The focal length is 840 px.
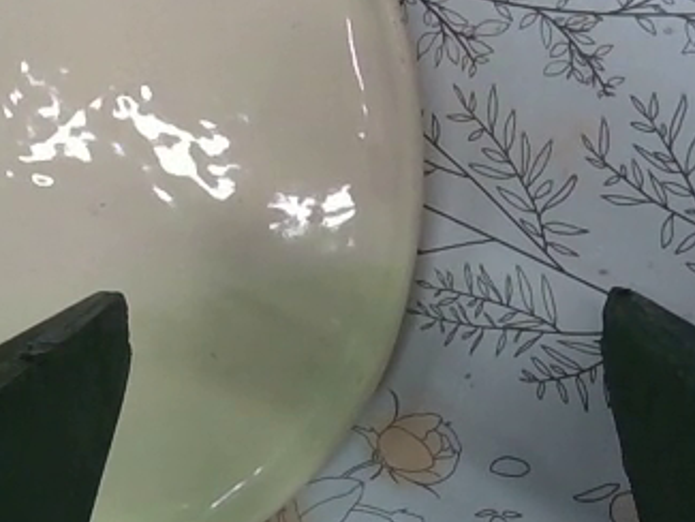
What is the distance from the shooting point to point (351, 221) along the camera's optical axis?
0.577ft

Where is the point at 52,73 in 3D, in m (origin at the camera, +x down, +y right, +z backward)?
(-0.040, -0.063, -0.179)

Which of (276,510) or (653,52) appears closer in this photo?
(653,52)

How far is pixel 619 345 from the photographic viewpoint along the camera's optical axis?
139 millimetres

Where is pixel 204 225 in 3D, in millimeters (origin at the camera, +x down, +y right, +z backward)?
(-8, -31, -183)

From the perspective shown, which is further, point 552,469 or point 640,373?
point 552,469

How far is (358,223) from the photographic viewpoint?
0.176 m

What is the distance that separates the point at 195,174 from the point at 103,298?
0.156 ft

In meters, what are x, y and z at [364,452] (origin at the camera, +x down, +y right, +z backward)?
(0.043, 0.004, -0.192)

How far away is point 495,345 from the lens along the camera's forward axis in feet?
0.574

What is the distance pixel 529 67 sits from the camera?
0.537 ft

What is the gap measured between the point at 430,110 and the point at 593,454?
77 millimetres

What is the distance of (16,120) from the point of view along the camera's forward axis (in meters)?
0.183

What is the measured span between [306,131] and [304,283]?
0.107ft

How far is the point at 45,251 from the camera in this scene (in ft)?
0.624

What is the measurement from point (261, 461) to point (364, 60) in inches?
3.62

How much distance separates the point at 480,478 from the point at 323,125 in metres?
0.081

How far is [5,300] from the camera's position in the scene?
19.5cm

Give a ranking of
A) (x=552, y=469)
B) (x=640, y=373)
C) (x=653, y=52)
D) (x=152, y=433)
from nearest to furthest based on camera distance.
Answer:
(x=640, y=373) → (x=653, y=52) → (x=552, y=469) → (x=152, y=433)

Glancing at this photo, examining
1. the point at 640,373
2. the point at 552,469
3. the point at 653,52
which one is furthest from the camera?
the point at 552,469

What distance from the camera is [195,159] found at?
179 mm

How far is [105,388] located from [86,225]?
61mm

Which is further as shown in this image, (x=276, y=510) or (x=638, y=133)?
(x=276, y=510)
